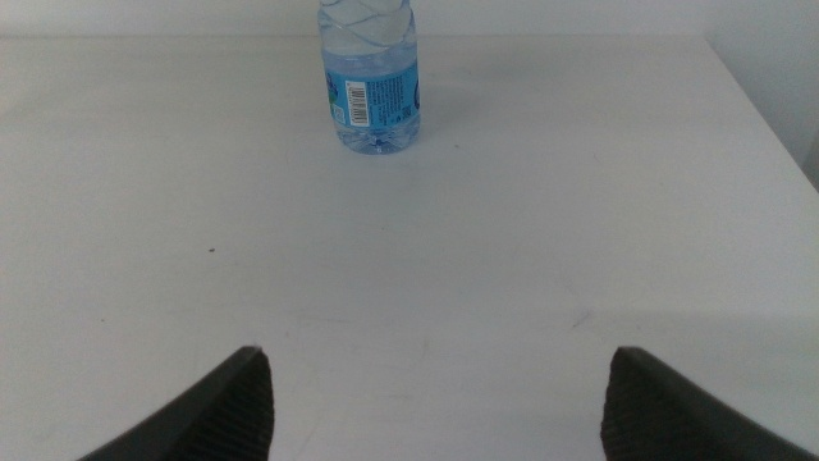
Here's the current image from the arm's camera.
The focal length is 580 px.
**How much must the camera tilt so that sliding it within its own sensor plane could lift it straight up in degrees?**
40 degrees

